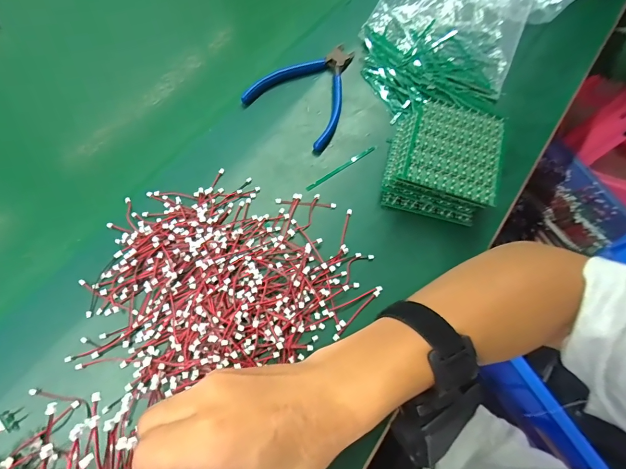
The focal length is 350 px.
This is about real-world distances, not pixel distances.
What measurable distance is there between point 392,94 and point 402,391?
0.318 meters

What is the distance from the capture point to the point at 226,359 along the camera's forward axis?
10.87 inches

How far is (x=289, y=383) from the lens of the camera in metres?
0.200

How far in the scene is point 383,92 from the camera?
40.4cm

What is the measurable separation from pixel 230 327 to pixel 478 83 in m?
0.384

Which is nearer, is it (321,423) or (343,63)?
(321,423)

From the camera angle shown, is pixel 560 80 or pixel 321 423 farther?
pixel 560 80

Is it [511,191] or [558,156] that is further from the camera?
[558,156]

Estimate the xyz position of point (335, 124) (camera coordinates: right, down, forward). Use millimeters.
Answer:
(23, -118, 373)

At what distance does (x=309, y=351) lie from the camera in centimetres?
28.8

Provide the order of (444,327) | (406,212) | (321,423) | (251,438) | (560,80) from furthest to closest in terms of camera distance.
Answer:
(560,80), (406,212), (444,327), (321,423), (251,438)

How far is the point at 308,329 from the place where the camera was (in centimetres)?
29.8

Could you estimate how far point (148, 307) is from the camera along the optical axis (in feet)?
0.948

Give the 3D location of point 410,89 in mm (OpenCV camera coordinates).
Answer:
(110, -166, 401)

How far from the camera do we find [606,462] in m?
0.504

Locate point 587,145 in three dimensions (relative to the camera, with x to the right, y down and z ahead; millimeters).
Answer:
(971, -317, 1282)

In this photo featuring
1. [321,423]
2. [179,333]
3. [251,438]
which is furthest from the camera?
[179,333]

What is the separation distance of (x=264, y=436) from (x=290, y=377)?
0.121 ft

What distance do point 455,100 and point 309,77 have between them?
169 mm

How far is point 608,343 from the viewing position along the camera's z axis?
239mm

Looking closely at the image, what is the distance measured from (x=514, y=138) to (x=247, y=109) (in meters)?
0.304

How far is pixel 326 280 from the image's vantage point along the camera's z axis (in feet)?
1.029

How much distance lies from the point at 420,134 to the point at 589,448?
518mm
